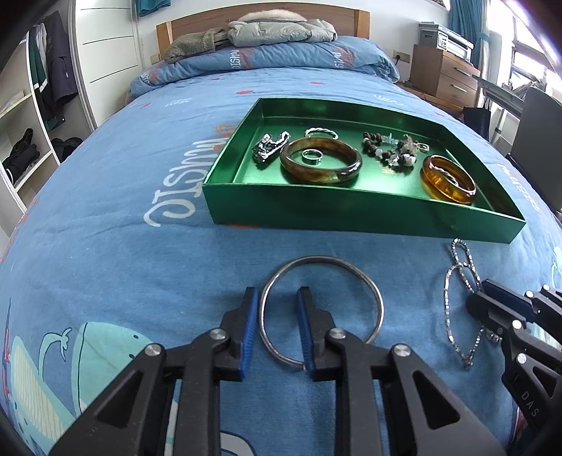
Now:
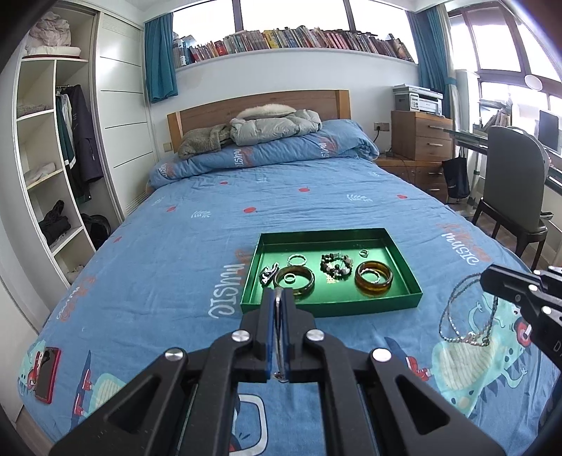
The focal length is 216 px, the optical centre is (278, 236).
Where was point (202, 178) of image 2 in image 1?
[190, 80]
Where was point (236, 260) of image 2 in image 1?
[216, 135]
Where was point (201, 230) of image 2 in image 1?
[174, 114]
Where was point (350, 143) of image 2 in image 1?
[369, 58]
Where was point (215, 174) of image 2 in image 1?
[206, 75]
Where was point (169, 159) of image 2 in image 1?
[154, 66]
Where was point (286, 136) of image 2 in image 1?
[295, 40]
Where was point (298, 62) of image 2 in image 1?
out of view
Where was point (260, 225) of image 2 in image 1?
hidden
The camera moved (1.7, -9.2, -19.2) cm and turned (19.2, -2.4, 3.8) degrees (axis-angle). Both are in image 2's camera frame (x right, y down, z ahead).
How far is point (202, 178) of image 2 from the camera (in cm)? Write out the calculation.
In image 1: (190, 80)
Lens distortion: too large to triangulate
Depth ≈ 123.6 cm
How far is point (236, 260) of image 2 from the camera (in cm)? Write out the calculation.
In image 1: (216, 135)
Lens distortion: too large to triangulate
Depth ≈ 48.1 cm
